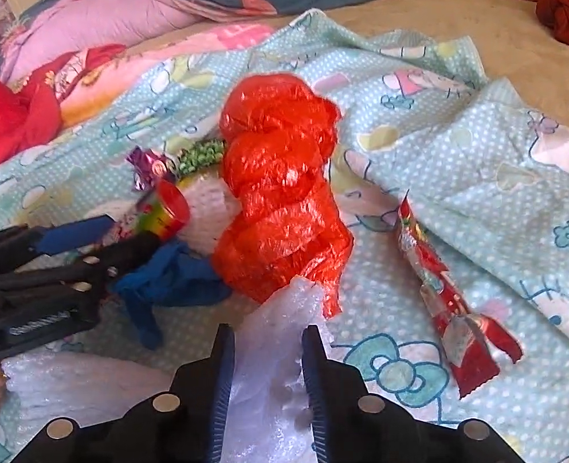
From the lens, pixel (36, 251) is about 18.9 centimeters away.
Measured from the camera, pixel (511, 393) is 12.1 centimeters away.
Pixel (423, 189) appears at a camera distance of 22.3 centimeters.
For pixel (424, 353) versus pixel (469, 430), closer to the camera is pixel (469, 430).
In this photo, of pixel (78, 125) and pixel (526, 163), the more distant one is pixel (78, 125).
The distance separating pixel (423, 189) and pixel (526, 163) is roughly 8.4 centimeters.
